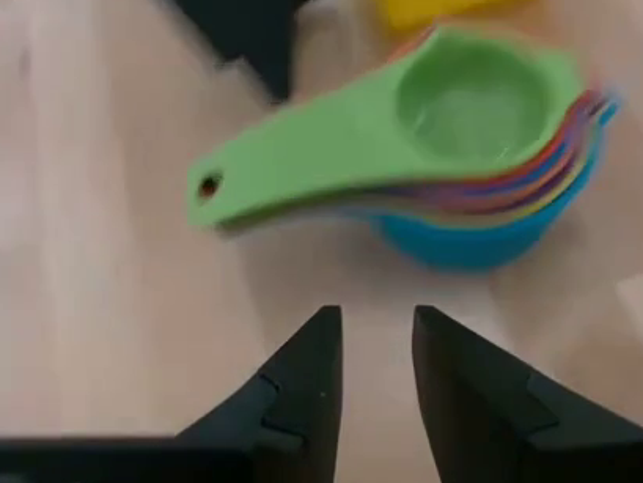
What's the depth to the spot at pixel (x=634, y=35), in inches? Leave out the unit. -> 9.3
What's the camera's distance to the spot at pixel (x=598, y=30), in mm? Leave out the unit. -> 241
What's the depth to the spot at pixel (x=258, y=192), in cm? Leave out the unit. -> 16.8
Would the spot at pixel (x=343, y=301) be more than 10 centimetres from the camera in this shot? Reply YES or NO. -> YES
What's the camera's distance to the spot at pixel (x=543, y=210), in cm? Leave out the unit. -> 16.1
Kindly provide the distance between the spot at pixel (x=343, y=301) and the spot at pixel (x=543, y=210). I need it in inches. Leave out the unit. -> 3.4
